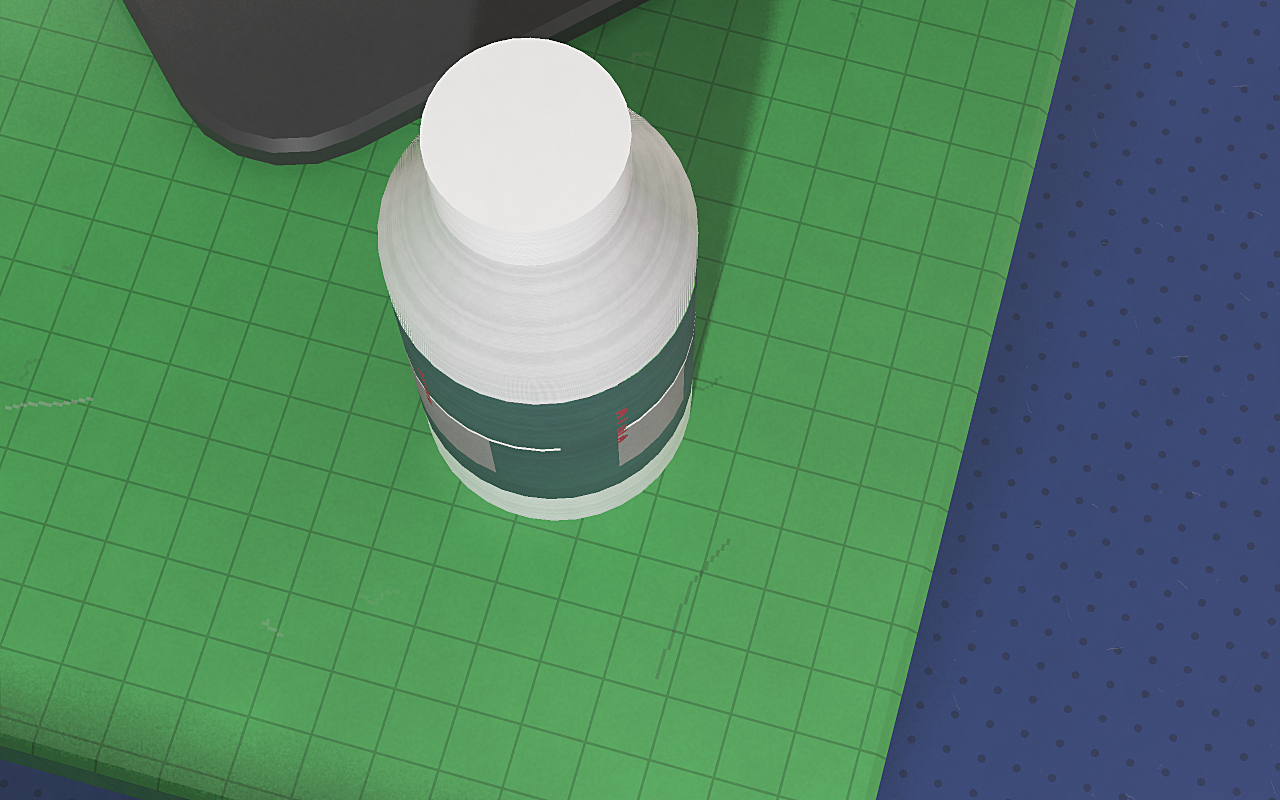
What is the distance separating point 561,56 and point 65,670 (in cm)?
16.4

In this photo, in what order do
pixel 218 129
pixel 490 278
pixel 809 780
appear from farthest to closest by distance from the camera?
pixel 218 129 → pixel 809 780 → pixel 490 278

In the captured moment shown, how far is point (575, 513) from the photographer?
17.46 inches

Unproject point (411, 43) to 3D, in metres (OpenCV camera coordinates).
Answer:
(-0.044, -0.069, 0.467)

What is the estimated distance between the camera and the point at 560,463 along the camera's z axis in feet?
1.352

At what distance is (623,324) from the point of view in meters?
0.367

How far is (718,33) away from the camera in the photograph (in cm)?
47.8

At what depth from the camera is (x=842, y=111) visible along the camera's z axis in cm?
47.2

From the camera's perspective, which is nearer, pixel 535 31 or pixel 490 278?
pixel 490 278

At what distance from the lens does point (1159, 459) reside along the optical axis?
3.882 ft

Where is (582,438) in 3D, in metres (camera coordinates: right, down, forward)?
(-0.009, 0.006, 0.401)

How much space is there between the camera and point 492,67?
34.7cm

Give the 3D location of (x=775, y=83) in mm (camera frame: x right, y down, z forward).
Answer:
(26, -62, 474)

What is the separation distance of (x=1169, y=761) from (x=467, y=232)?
2.819 feet

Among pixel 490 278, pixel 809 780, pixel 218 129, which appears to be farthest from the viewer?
pixel 218 129

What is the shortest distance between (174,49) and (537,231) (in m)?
0.154

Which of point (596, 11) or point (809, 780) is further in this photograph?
point (596, 11)

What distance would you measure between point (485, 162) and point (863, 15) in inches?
6.19

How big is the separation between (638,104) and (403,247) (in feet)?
0.380

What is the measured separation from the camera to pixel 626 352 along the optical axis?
371 millimetres

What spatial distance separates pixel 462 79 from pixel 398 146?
0.127 meters

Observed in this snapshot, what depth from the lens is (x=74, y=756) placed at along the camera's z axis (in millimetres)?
435
